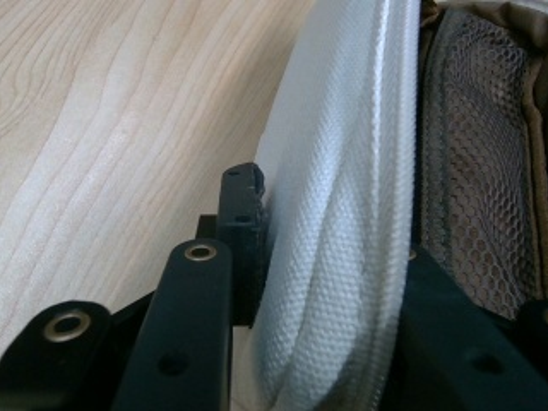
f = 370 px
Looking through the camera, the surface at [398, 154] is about 7.4 centimetres away.
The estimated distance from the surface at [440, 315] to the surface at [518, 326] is 1.5 centimetres.
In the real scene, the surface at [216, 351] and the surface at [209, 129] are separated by 15.4 centimetres, point to point.
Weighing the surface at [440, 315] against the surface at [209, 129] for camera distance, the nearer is the surface at [440, 315].
